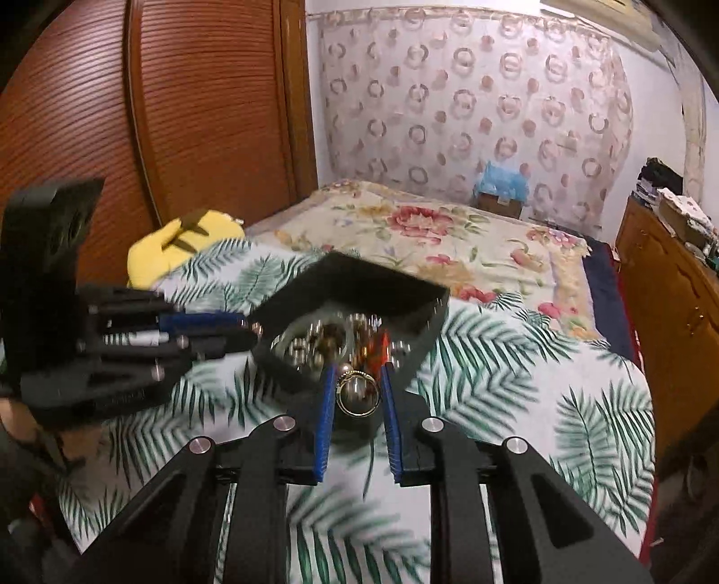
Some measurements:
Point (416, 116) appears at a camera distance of 159.6cm.
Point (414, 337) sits 25.4cm from the camera.
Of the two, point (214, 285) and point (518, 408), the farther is point (214, 285).
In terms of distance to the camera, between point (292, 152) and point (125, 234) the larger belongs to point (292, 152).
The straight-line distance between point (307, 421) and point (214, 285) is 32.9cm.
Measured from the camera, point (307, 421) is 8.2cm away.
